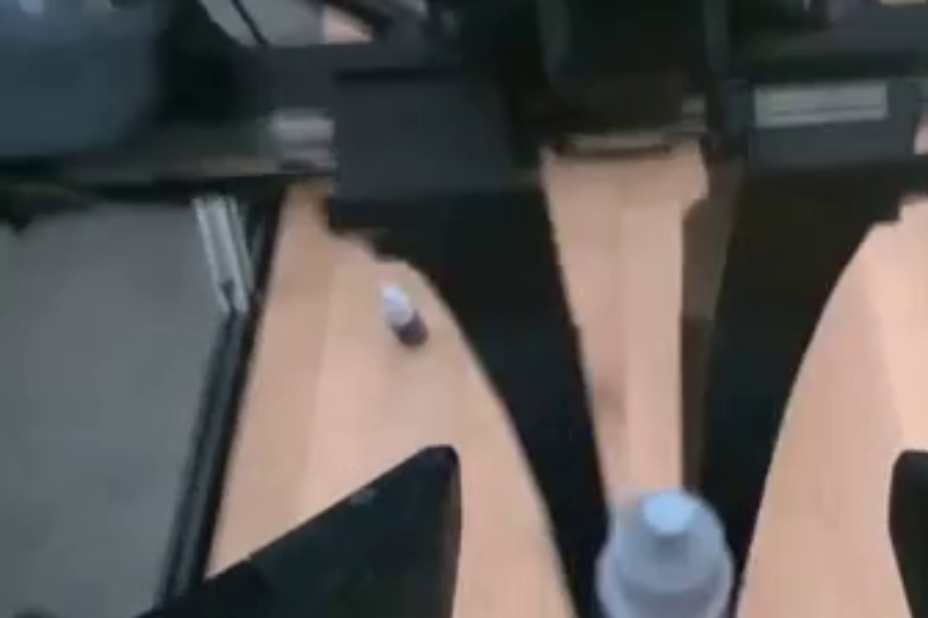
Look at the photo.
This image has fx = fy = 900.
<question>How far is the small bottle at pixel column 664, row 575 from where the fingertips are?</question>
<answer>roughly 0.8 centimeters</answer>
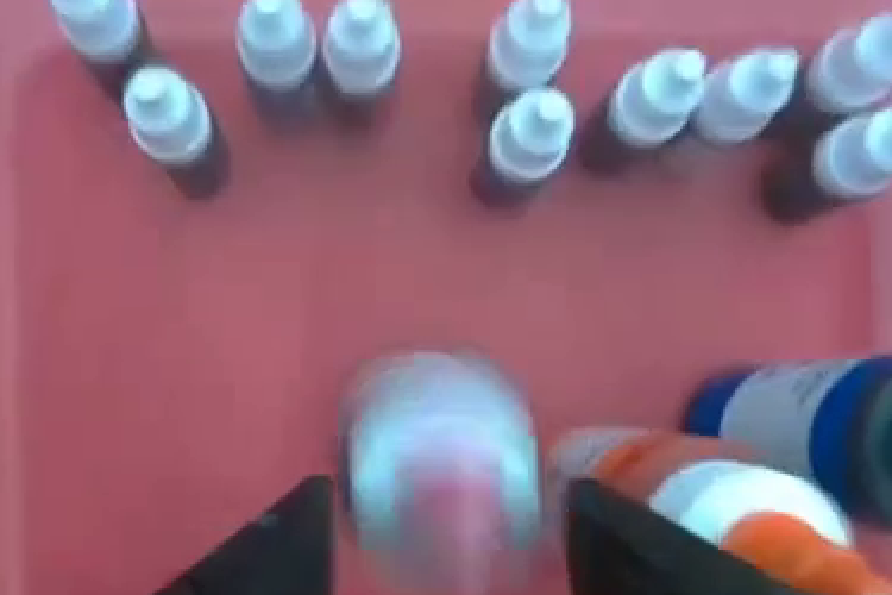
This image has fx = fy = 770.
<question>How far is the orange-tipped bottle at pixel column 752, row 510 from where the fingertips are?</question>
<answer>roughly 4.4 centimeters</answer>
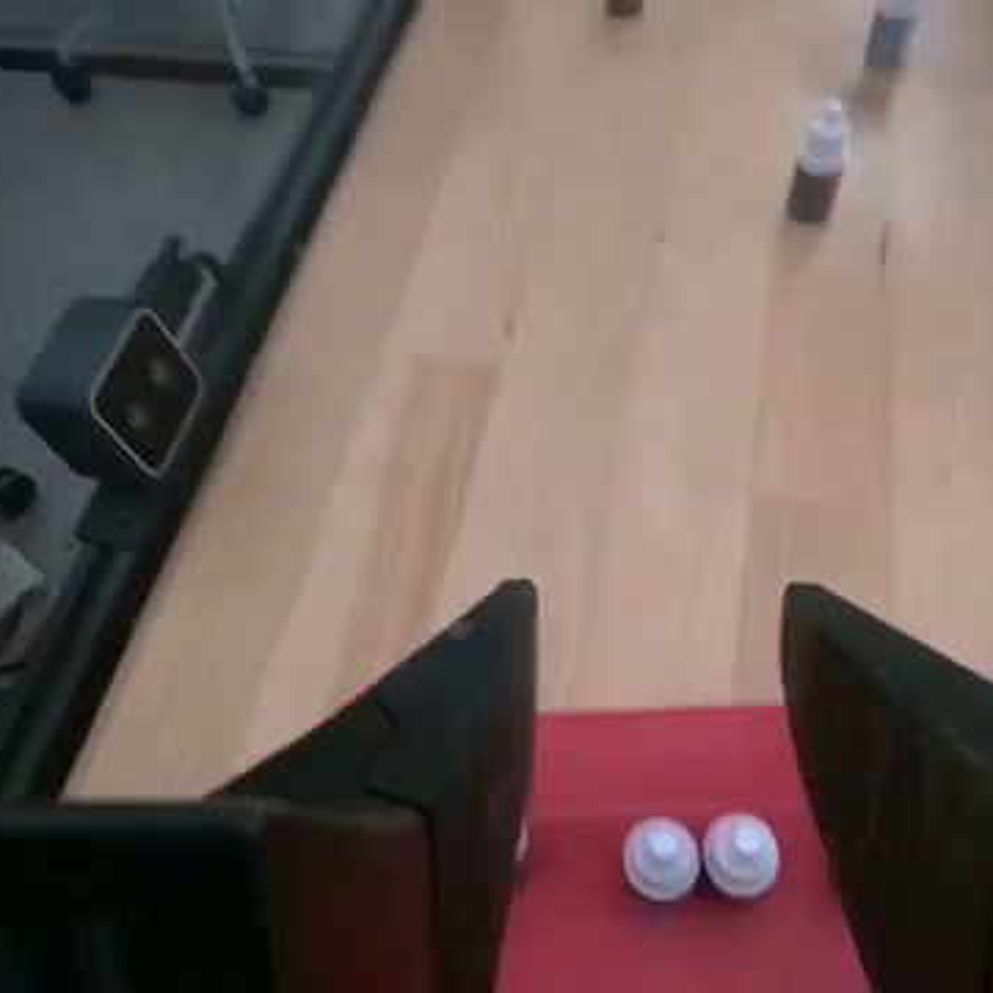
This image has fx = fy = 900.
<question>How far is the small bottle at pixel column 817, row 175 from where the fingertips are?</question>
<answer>roughly 28.7 centimeters</answer>
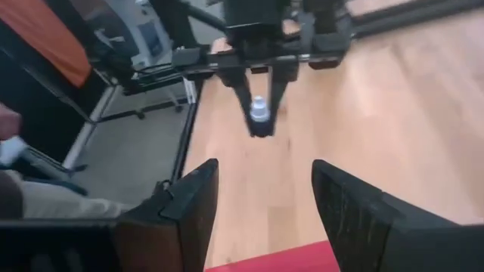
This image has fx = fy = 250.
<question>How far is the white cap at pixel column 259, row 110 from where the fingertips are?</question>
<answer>roughly 14.9 centimeters</answer>
